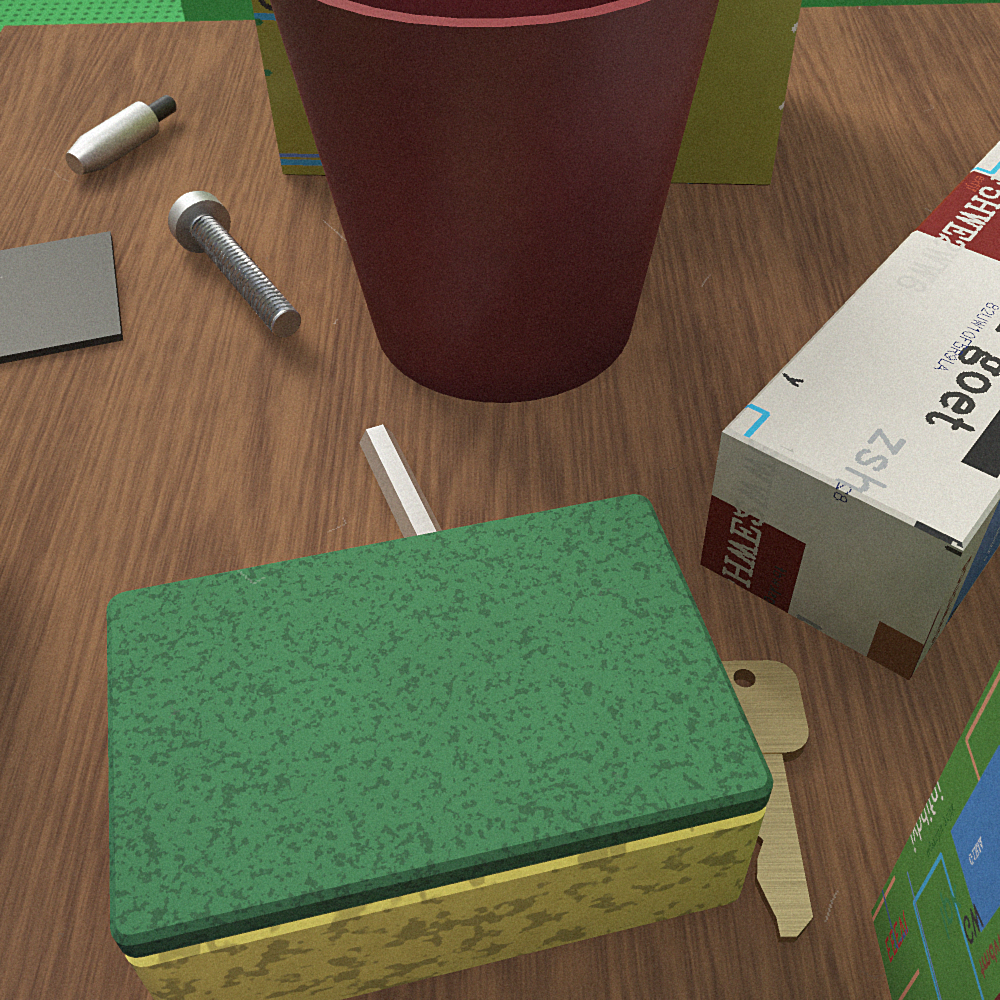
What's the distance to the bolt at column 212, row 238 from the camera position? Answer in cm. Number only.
29.6
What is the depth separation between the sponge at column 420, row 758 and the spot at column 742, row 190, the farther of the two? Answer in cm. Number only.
16.1
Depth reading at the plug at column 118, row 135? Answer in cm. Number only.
33.6
